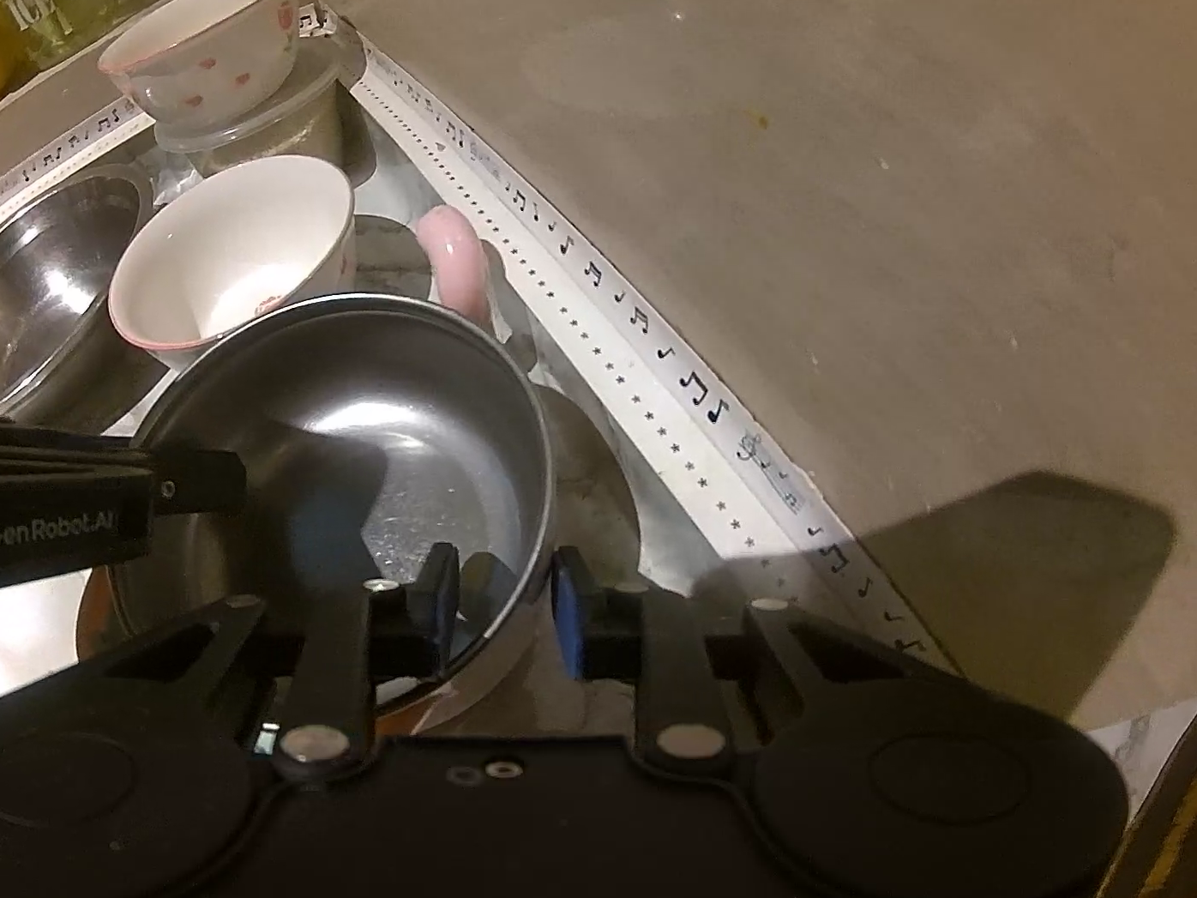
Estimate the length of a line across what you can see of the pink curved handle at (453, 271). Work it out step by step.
Real size ~ 1.6 cm
Endpoints: (436, 278), (485, 260)
Size in pixels = sqrt((485 - 436)**2 + (278 - 260)**2) = 52 px
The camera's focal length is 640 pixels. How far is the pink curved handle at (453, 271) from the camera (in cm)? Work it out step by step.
Distance from the camera = focal length * real size / size in pixels = 640 * 1.6 / 52 = 19.7 cm
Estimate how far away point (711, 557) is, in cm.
15.8
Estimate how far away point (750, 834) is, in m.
0.043
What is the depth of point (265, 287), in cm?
29.9
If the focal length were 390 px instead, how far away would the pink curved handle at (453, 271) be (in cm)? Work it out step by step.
Distance from the camera = focal length * real size / size in pixels = 390 * 1.6 / 52 = 12.0 cm
